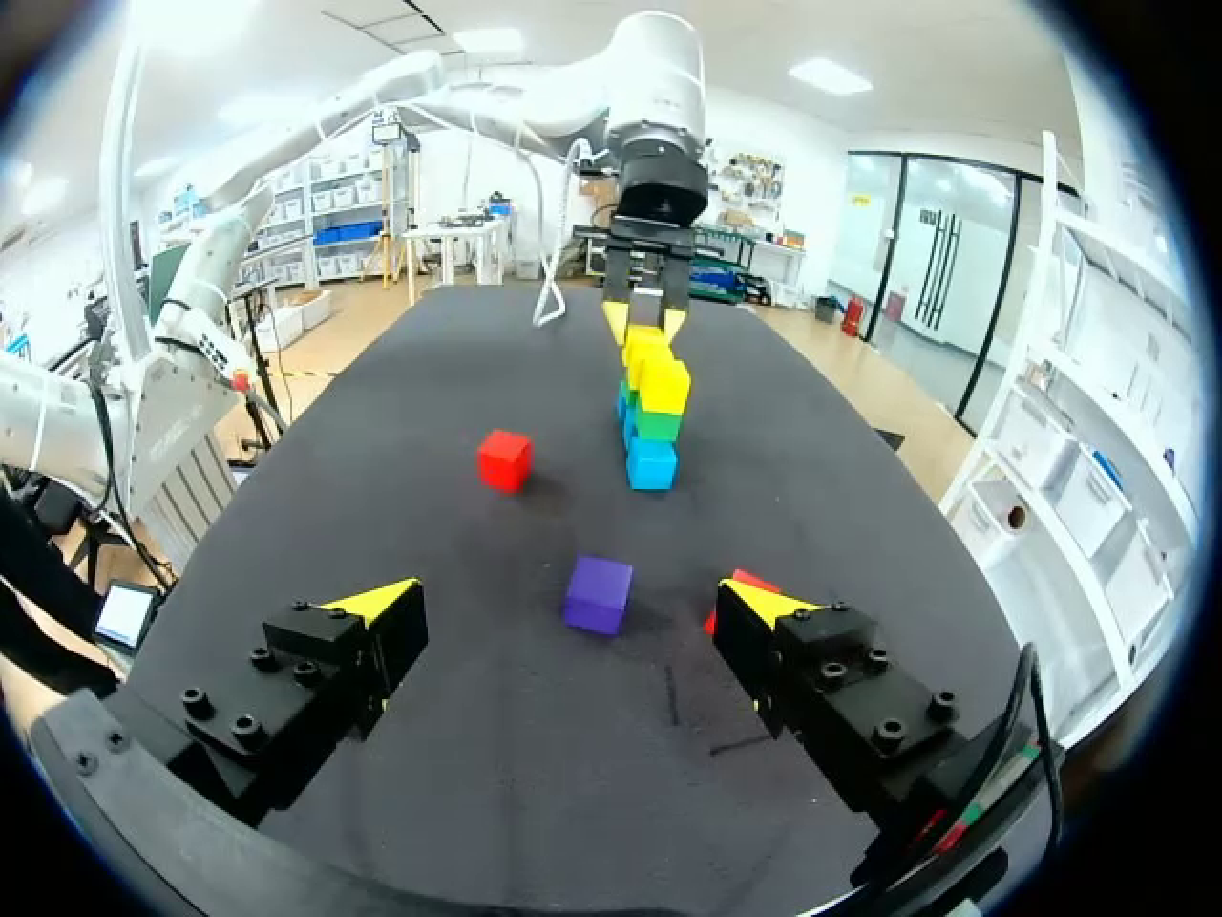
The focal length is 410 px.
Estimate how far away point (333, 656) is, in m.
0.058
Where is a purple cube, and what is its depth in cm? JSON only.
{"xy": [596, 602], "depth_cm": 18.8}
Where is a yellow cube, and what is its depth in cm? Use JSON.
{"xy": [663, 377], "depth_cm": 27.4}
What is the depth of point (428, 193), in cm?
375.3
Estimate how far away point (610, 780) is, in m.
0.135
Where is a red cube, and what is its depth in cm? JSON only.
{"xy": [503, 453], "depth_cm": 28.0}
